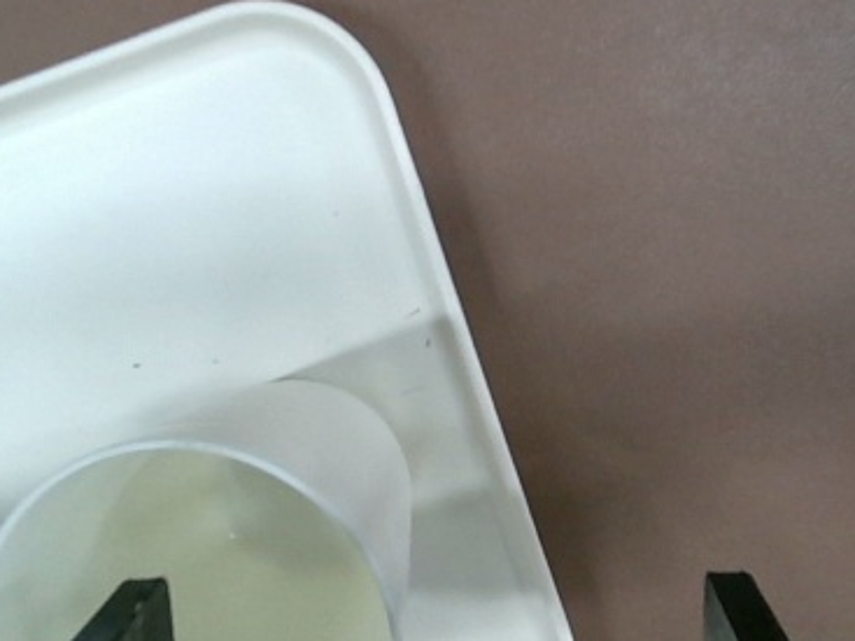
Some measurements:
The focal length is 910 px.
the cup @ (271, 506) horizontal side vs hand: left
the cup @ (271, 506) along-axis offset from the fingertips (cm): 7
